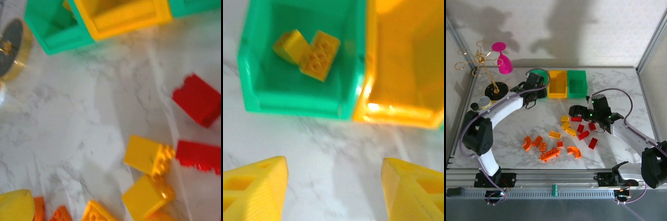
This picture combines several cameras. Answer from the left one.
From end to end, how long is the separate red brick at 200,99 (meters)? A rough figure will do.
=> Best guess, 0.05 meters.
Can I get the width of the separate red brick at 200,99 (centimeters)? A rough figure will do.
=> About 3 centimeters across.
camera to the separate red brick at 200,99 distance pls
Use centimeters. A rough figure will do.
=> The camera is 18 centimeters from the separate red brick at 200,99.
